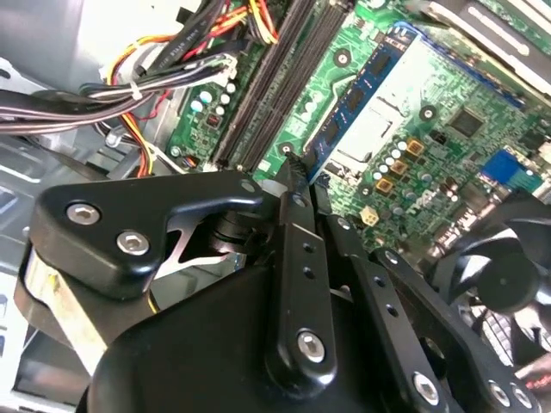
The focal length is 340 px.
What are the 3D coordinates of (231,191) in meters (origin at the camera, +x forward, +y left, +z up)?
(0.107, 0.013, 0.004)

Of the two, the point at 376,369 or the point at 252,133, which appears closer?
the point at 376,369

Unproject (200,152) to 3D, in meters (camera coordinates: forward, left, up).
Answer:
(0.264, 0.057, 0.040)

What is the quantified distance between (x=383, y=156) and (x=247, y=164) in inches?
4.11

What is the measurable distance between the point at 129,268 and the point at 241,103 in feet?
0.608

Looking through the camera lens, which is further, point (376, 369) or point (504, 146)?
point (504, 146)

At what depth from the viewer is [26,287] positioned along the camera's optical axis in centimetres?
7.7

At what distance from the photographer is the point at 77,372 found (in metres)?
0.211

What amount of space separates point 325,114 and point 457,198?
0.440ft

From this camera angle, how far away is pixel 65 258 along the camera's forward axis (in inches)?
2.64

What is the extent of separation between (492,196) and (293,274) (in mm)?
256

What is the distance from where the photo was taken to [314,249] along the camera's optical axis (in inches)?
3.69

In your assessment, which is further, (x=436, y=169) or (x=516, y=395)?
(x=436, y=169)

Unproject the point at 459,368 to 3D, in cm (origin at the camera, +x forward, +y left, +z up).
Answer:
(8.5, -4.7, -4.1)

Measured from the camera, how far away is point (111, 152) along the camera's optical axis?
27.0cm

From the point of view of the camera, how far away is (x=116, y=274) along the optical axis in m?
0.065

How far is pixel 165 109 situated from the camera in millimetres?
254

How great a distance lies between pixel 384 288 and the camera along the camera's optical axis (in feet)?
0.295

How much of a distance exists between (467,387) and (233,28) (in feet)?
0.643

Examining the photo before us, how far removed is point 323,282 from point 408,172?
21.4 centimetres

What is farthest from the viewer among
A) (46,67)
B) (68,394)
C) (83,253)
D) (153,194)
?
(46,67)

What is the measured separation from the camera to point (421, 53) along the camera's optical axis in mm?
223

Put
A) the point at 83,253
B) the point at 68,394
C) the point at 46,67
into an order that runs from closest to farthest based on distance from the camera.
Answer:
the point at 83,253 < the point at 68,394 < the point at 46,67
